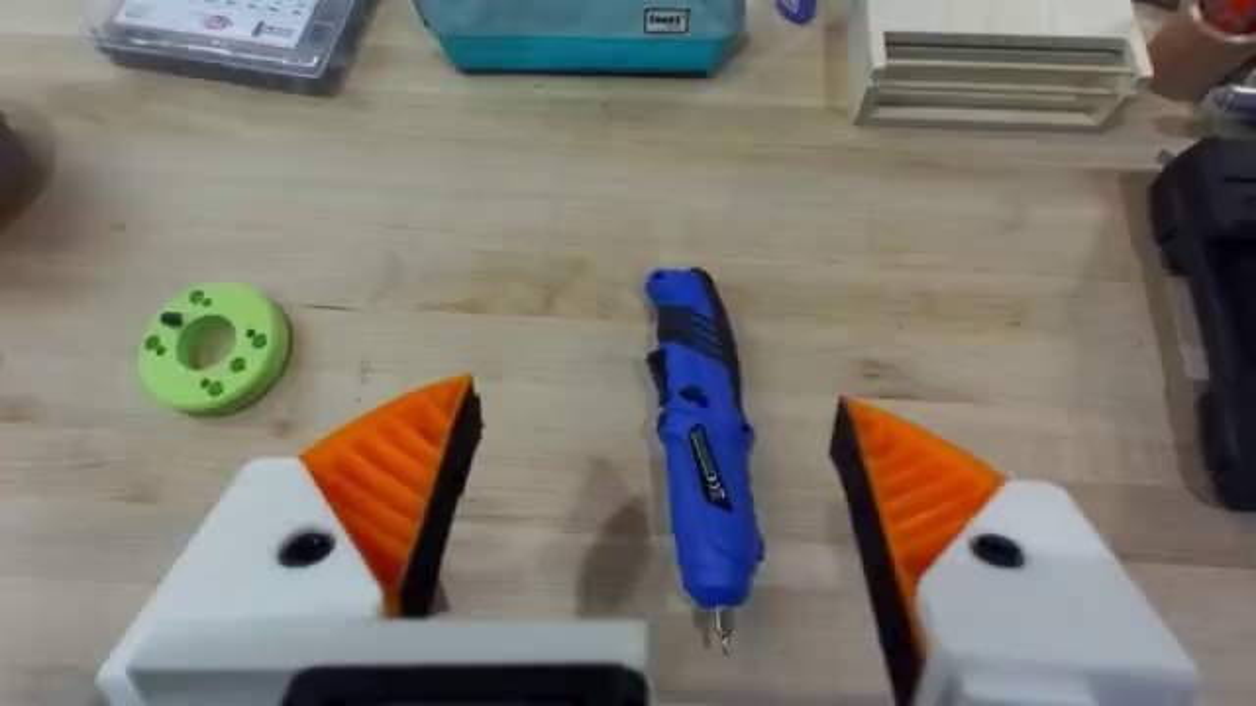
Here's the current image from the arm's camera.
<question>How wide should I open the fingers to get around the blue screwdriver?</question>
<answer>roughly 1.8 inches</answer>
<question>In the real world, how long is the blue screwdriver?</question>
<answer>roughly 8.1 inches</answer>
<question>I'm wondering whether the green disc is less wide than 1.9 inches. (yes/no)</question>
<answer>no</answer>
